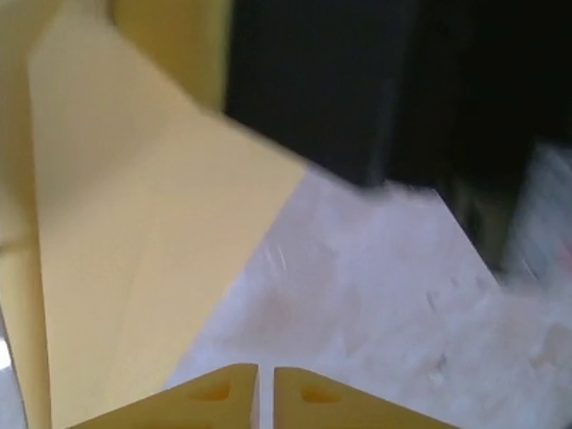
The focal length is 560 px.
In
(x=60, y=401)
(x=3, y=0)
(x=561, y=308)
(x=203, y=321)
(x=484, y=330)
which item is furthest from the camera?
(x=561, y=308)

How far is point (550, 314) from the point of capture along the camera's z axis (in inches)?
12.71

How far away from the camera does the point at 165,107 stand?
0.15 m

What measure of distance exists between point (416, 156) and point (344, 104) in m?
0.02

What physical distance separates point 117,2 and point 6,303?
0.08 metres

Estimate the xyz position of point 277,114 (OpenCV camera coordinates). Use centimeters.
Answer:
(-0.2, -1.8, 10.1)

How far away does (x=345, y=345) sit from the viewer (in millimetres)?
216

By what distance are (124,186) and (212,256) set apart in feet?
0.12

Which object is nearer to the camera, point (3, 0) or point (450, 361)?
point (3, 0)

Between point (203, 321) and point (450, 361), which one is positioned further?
point (450, 361)

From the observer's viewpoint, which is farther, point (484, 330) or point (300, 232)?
point (484, 330)

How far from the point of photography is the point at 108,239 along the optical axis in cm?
14.5

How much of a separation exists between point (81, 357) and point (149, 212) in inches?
1.68

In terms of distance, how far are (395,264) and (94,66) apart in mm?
139

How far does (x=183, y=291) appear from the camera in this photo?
0.16 meters

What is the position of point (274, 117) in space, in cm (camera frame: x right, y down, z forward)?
(-0.2, -1.8, 10.1)

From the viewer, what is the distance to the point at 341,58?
0.10 metres

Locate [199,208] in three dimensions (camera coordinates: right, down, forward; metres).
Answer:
(-0.025, -0.002, 0.160)

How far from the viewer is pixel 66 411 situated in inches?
5.88

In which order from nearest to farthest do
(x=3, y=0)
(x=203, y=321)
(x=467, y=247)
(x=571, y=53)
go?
1. (x=571, y=53)
2. (x=3, y=0)
3. (x=203, y=321)
4. (x=467, y=247)

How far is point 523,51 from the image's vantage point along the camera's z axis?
9.6cm

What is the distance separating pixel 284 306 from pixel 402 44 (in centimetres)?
11.7

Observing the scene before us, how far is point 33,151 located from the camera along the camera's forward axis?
0.420 feet
